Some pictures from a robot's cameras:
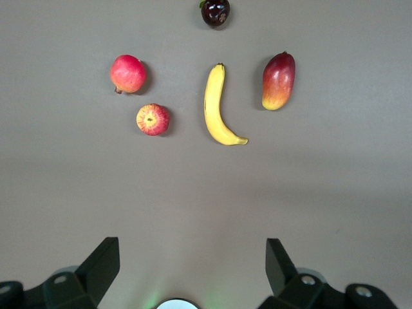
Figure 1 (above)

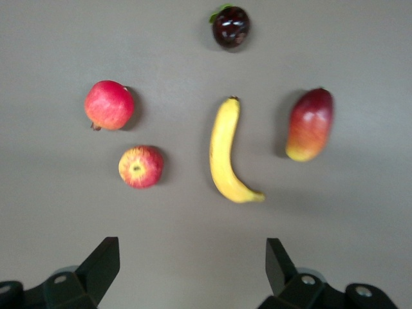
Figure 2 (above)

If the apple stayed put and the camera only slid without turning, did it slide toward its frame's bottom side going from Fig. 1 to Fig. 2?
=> no
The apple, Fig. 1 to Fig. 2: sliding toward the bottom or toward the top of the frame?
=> toward the bottom
